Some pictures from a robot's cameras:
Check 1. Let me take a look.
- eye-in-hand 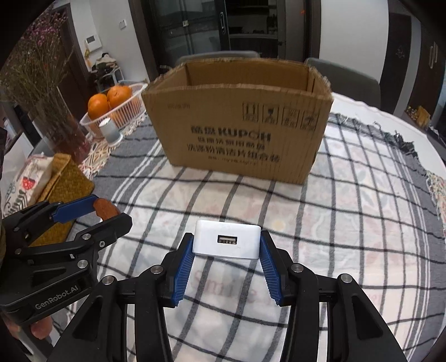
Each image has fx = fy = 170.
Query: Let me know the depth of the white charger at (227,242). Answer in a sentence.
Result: Along the camera's viewing axis, the white charger at (227,242) is 10.3 cm out.
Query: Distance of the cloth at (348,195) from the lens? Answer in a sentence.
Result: Along the camera's viewing axis, the cloth at (348,195) is 23.2 cm out.
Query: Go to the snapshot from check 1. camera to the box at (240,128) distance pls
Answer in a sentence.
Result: The photo places the box at (240,128) at a depth of 19.3 cm.
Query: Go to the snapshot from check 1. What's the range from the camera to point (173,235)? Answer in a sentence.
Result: From where the picture was taken, point (173,235) is about 22.8 cm away.
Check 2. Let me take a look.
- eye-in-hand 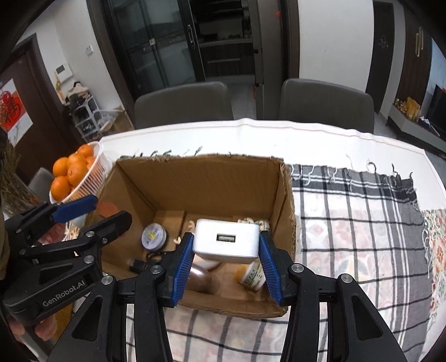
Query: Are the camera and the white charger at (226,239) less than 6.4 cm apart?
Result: No.
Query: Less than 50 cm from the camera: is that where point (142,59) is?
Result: No.
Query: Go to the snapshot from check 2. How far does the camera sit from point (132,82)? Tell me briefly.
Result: The distance between the lens and point (132,82) is 122.3 cm.
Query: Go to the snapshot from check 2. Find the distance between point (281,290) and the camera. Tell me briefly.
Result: The photo places point (281,290) at a depth of 6.5 cm.
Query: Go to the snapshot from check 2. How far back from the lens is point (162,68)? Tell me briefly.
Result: The camera sees point (162,68) at a depth of 112.1 cm.
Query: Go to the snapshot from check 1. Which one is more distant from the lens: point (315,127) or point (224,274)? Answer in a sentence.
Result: As for point (315,127) and point (224,274), the farther away is point (224,274).
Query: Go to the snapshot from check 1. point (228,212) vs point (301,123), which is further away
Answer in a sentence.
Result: Looking at point (228,212) and point (301,123), the one further back is point (228,212).
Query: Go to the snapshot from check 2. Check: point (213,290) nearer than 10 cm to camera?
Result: No.
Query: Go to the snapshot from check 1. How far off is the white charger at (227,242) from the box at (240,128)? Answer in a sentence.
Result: The white charger at (227,242) lies at a distance from the box at (240,128) of about 14.0 cm.
